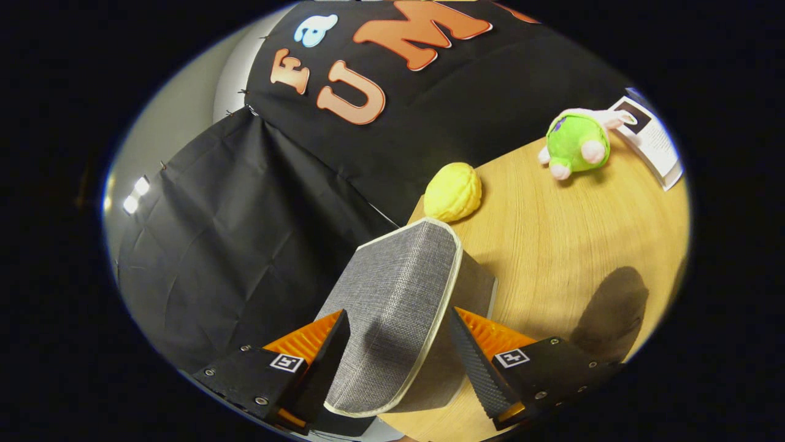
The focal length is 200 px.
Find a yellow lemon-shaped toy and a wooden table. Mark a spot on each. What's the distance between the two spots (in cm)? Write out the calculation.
Yellow lemon-shaped toy: at (452, 191), depth ≈ 43.7 cm
Wooden table: at (552, 245), depth ≈ 24.1 cm
Difference across the image ≈ 16.9 cm
Depth difference = 43.7 - 24.1 = 19.6 cm
Distance = √(difference across the image² + depth difference²) = √(16.9² + 19.6²) = 25.9 cm
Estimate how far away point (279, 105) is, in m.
0.752
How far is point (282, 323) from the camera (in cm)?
66.8
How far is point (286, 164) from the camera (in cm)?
88.7
